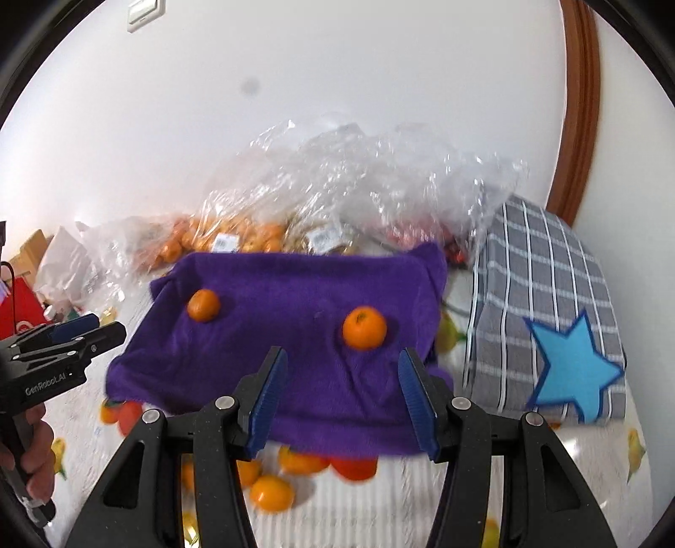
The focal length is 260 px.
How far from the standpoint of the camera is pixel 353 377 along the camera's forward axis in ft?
0.76

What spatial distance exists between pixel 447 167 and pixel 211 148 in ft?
1.26

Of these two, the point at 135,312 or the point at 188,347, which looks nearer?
the point at 188,347

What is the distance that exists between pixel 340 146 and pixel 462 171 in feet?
0.63

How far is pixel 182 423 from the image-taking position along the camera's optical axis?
0.209ft

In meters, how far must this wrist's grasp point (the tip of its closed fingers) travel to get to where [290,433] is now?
0.10

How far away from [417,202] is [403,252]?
2.68 inches

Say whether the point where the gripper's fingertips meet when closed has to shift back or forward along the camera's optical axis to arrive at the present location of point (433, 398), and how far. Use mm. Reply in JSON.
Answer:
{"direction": "back", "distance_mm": 53}

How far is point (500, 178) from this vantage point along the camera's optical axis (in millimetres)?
282

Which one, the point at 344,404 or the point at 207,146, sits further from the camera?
the point at 207,146

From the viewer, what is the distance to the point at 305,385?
230mm

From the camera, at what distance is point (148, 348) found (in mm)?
238

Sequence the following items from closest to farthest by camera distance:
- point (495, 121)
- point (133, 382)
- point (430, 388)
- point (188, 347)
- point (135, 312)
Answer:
point (430, 388) → point (133, 382) → point (188, 347) → point (135, 312) → point (495, 121)

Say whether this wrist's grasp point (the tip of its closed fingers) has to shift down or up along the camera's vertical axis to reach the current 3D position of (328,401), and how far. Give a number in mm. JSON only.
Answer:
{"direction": "down", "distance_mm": 66}

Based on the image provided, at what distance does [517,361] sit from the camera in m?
0.21

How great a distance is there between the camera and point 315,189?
36.9 centimetres

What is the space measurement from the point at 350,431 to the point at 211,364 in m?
0.17

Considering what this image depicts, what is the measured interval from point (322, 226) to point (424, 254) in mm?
145

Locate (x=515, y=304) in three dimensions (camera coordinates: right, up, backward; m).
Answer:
(0.202, -0.021, -0.256)

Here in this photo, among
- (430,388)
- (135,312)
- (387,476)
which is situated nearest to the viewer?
(430,388)

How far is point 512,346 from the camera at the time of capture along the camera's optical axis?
0.22m

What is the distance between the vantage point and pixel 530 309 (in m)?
0.25

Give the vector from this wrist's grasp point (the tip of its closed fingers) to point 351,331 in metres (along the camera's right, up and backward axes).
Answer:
(0.007, -0.006, -0.115)

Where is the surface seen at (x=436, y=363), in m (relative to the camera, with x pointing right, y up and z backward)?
(0.081, -0.067, -0.208)

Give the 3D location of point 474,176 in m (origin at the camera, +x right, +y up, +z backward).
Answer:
(0.152, 0.127, -0.253)

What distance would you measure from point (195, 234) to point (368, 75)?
39.3cm
